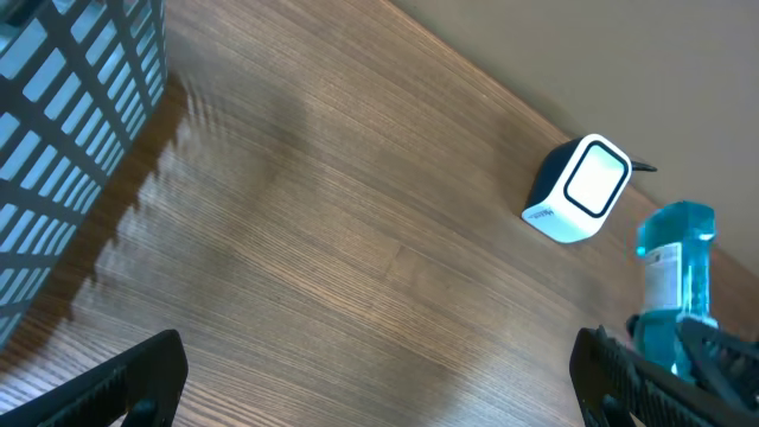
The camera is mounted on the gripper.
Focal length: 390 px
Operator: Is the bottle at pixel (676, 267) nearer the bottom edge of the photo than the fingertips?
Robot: No.
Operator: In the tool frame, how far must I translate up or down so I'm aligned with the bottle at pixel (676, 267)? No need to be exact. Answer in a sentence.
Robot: Shift 0.10 metres down.
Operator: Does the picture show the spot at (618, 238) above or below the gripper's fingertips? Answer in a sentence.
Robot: In the picture, the spot at (618, 238) is above the gripper's fingertips.
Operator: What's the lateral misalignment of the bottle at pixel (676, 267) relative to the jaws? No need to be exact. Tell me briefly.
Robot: Approximately 0.24 metres right.
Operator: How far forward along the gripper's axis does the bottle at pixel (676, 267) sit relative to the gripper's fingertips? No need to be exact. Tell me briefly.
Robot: 0.19 metres ahead.
